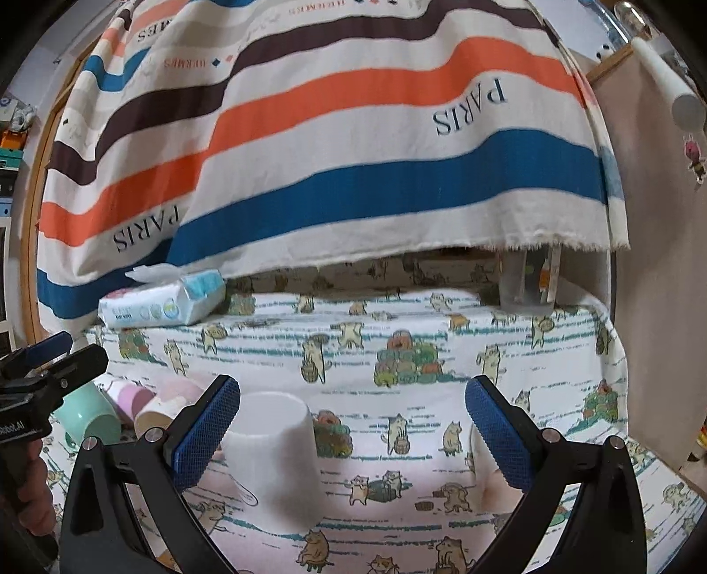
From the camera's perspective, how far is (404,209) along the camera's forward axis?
0.297m

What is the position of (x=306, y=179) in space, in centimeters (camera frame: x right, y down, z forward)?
(-5.6, -14.4, 30.3)

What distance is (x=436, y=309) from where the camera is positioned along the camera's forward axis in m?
0.336

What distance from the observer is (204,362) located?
0.296 m

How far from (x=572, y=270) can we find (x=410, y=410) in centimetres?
33.3

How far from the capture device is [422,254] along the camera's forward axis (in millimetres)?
429

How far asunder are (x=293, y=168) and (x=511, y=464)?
34.9 cm

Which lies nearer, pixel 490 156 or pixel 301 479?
pixel 301 479

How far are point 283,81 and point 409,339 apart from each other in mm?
372

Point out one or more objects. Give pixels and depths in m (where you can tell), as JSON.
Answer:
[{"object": "white mug", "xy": [271, 459], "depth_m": 0.153}, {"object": "mint cup", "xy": [90, 417]}, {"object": "clear container", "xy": [528, 282]}, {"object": "pink cup", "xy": [132, 397], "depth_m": 0.265}]

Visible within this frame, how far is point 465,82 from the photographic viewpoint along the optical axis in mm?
221

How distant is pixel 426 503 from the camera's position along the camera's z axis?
18.9cm

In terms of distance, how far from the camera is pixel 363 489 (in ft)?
0.716

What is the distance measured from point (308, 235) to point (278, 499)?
0.902 feet

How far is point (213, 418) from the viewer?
0.084 m

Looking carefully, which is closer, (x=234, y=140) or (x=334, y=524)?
(x=334, y=524)

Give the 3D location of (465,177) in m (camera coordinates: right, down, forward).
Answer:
(0.132, -0.141, 0.276)

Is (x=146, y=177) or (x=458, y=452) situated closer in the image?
(x=458, y=452)
